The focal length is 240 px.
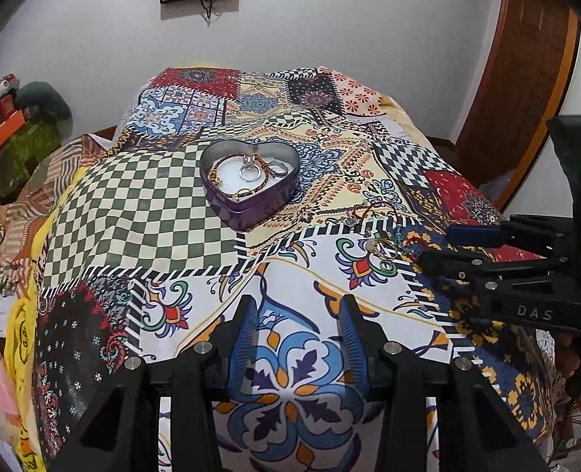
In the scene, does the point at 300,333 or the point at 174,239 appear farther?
the point at 174,239

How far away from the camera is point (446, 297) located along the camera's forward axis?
13.6cm

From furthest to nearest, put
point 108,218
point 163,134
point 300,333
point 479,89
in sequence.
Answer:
point 479,89
point 163,134
point 108,218
point 300,333

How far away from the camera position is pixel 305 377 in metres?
0.101

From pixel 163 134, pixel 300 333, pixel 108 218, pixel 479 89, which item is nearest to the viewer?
pixel 300 333

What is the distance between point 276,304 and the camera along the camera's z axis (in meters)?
0.135

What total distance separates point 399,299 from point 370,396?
0.087 m

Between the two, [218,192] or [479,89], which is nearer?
[218,192]

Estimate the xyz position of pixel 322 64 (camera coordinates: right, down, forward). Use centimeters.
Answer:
(17.9, -102.3, 118.1)

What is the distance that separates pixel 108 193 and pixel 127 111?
396 millimetres

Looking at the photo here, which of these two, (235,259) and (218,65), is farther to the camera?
(218,65)

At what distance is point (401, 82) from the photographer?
1328mm

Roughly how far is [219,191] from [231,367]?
6.16 inches

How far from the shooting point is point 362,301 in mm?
138

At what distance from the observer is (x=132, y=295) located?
144 mm

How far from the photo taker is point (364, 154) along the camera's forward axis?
26.2 cm

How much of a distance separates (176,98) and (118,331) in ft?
1.677

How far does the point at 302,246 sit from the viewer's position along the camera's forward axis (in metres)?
0.167

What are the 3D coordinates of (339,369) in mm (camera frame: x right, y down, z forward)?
(23, 65, 104)

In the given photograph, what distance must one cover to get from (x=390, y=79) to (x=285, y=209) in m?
1.647

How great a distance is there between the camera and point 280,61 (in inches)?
44.38

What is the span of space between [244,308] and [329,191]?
139mm

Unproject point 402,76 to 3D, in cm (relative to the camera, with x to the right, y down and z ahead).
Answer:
(76.2, -111.3, 129.4)
